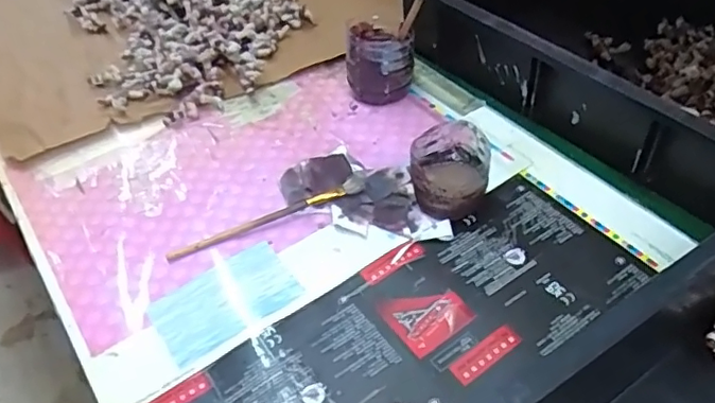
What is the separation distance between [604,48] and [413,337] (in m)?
0.426

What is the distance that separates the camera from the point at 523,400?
11.67 inches

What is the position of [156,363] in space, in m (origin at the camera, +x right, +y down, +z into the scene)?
(-0.146, 0.118, 0.433)

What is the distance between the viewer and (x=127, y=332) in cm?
45.5

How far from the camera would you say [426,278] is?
0.469m

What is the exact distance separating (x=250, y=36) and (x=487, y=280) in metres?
0.427

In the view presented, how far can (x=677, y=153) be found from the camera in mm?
494

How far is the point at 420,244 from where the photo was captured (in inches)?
19.28

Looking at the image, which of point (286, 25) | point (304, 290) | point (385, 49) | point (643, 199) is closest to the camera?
point (304, 290)

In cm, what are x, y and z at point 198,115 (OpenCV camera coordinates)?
(-16.5, -9.0, 62.6)

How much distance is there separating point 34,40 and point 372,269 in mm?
553

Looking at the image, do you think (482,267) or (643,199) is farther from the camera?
(643,199)

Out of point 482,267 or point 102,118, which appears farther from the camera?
point 102,118

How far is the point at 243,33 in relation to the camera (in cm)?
71.3

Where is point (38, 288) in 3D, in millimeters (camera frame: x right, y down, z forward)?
(-732, 202, 1384)

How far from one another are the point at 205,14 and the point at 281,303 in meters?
0.433

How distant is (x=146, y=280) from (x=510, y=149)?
34.7cm

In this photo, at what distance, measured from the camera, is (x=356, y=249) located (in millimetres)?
493

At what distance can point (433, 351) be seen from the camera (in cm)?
42.5

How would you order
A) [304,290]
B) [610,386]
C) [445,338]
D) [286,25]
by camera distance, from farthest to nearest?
1. [286,25]
2. [304,290]
3. [445,338]
4. [610,386]

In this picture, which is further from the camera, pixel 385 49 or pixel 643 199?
pixel 385 49

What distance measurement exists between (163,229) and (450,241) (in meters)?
0.250

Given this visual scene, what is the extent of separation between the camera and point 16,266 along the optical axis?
4.623 feet
